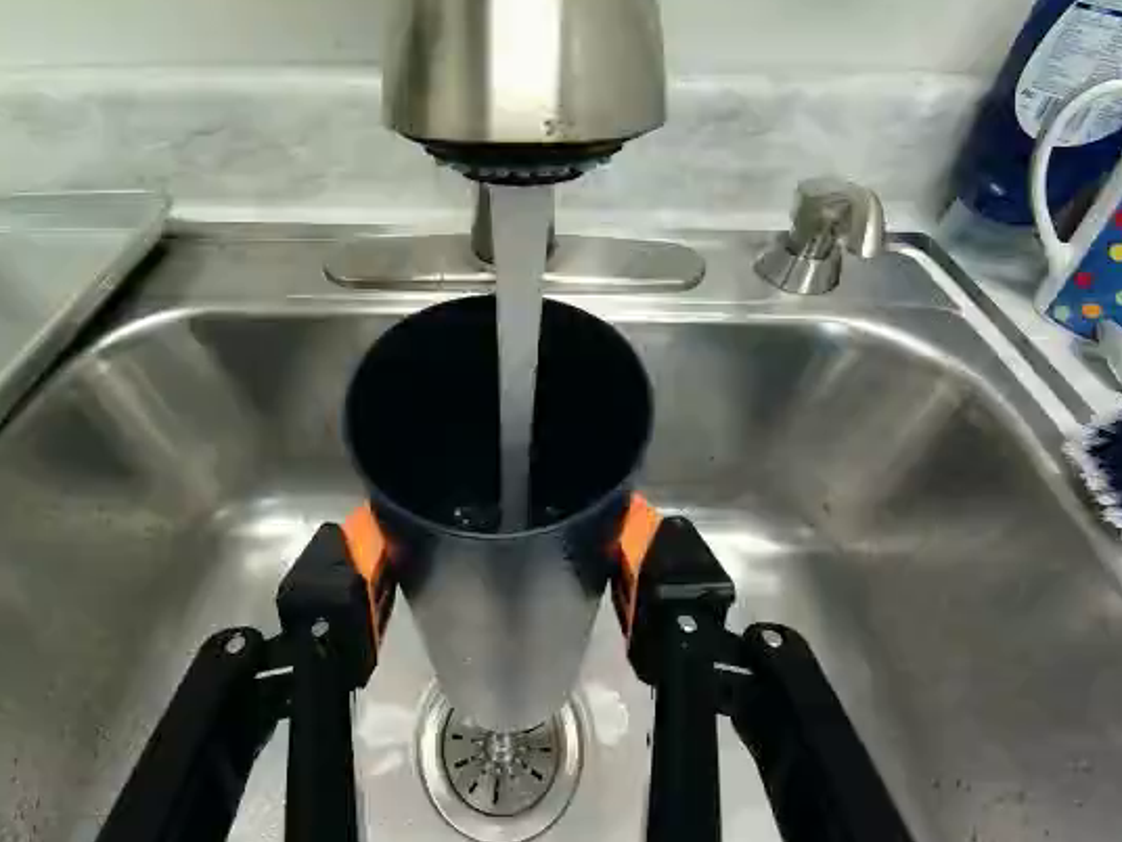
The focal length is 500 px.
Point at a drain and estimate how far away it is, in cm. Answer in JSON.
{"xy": [501, 786], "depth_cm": 33.6}
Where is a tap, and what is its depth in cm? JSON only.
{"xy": [840, 212], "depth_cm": 28.1}
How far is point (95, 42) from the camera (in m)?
0.347
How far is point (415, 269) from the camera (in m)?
0.341
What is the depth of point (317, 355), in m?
0.348
